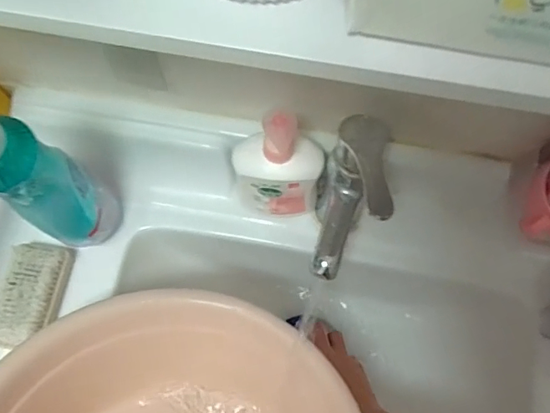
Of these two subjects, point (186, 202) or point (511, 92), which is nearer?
point (511, 92)

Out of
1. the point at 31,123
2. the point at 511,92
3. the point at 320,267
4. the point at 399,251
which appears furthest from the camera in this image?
the point at 399,251

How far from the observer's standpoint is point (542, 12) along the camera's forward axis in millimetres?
214

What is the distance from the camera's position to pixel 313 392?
459 mm

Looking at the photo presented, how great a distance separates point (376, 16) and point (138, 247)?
1.450 feet

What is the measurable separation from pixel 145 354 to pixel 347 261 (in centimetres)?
29.8

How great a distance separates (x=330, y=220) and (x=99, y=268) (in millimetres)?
509

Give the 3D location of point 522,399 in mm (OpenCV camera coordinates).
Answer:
(285, 222, 556)

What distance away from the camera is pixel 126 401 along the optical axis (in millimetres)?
543

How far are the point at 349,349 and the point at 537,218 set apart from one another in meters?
0.329

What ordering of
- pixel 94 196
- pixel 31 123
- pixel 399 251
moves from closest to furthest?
pixel 94 196 < pixel 31 123 < pixel 399 251

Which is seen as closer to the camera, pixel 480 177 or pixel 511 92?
pixel 511 92

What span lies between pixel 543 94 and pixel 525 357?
0.416 meters

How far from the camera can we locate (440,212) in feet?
1.977

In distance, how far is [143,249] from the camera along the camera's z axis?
0.595 metres

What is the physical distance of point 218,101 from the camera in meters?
0.542

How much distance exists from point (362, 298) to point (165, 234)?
28.9 cm

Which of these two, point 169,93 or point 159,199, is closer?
point 169,93

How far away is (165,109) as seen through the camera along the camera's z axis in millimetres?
560

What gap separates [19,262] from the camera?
537mm

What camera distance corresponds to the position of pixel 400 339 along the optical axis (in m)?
0.662

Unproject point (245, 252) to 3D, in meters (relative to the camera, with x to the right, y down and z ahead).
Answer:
(-0.040, 0.063, 0.654)

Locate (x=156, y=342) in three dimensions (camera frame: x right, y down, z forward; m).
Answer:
(-0.139, 0.160, 0.567)
